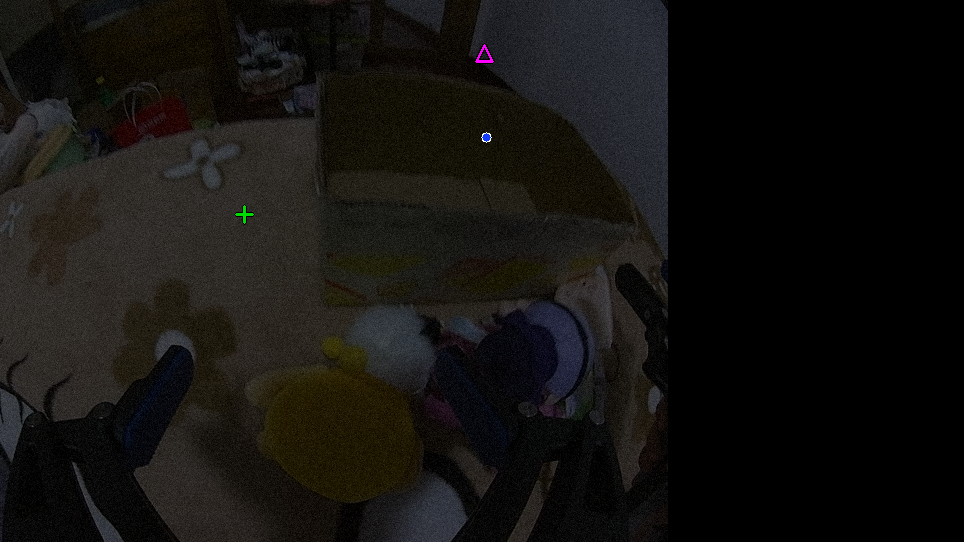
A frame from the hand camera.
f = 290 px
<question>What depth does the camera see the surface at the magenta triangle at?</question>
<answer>Approximately 53.2 inches</answer>
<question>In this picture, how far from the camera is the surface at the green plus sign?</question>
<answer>Approximately 9.9 inches</answer>
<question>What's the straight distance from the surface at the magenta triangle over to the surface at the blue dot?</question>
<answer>Approximately 77.5 inches</answer>
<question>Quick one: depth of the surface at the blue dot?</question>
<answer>Approximately 9.0 inches</answer>
